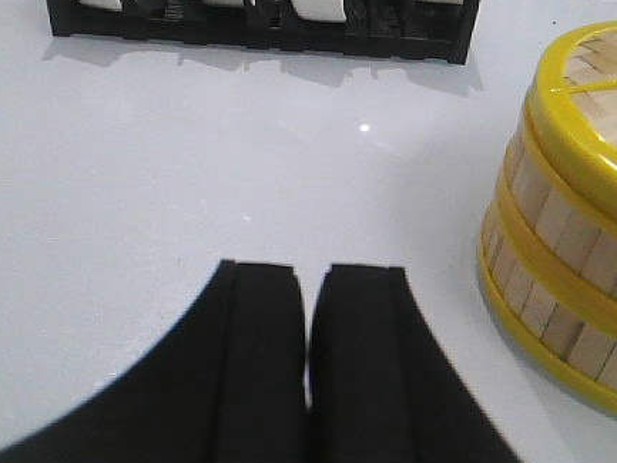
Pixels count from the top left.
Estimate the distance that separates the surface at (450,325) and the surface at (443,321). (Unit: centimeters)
0.5cm
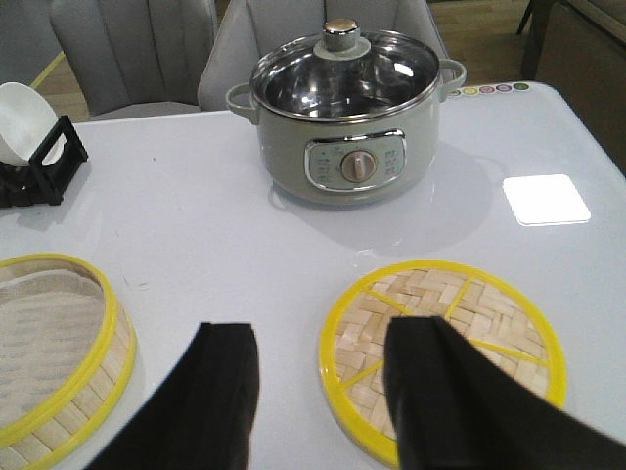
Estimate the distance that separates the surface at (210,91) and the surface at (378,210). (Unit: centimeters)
44.9cm
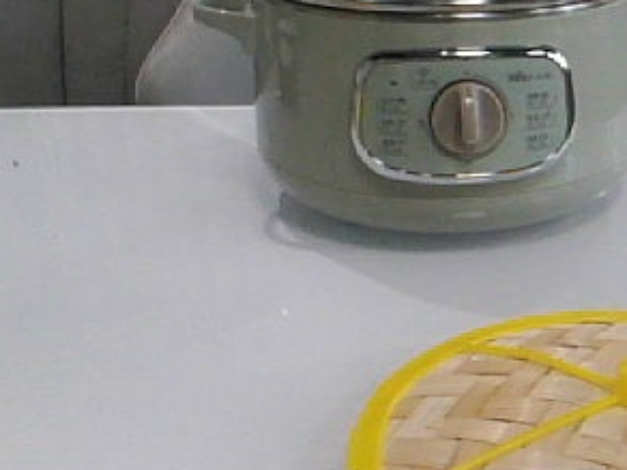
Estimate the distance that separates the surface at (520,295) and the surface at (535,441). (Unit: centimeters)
18.7cm
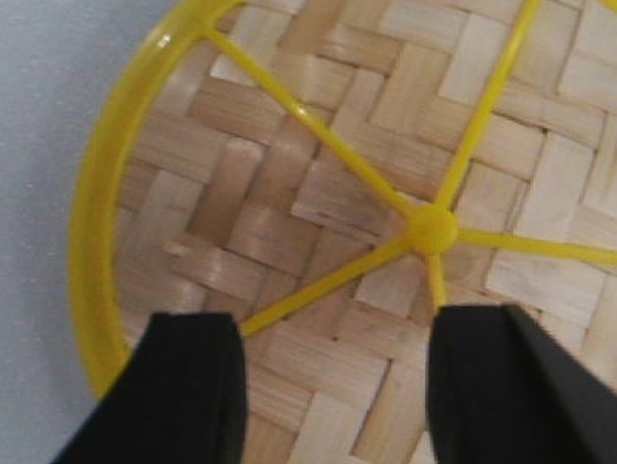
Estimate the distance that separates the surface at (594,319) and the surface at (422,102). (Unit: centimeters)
8.2cm
